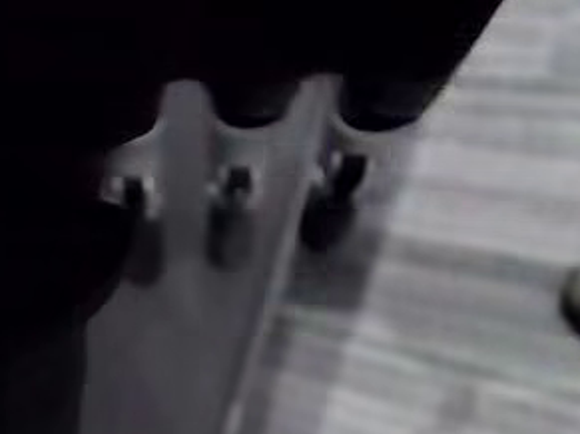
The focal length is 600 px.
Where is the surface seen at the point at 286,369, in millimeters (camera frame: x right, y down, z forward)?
(-2, 154, 613)

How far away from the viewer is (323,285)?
61.8 centimetres

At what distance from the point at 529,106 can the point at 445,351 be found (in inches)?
8.79

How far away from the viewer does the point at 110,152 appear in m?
0.067

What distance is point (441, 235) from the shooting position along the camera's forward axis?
0.596m

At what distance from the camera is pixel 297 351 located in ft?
2.010

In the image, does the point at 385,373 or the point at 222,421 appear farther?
the point at 385,373

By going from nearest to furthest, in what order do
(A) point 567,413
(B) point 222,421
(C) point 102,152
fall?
(C) point 102,152 < (B) point 222,421 < (A) point 567,413

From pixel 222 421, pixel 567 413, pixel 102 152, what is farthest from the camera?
pixel 567 413

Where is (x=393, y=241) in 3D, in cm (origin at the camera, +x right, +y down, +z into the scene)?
(9.6, 2.6, 60.6)

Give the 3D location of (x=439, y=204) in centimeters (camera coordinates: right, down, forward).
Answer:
(13.4, -0.8, 60.2)

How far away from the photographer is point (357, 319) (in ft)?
1.975

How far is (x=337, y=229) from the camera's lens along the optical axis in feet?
2.045

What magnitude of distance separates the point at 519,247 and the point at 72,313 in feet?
1.840

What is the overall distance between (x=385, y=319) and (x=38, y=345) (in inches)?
21.99

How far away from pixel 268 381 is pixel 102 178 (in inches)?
22.79

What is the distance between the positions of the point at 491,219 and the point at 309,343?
19.6 cm

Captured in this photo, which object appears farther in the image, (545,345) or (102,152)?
(545,345)

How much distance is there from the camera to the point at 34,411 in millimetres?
57

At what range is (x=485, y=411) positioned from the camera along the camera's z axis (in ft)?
1.820

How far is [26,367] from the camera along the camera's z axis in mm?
54

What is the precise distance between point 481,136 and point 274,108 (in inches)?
20.16
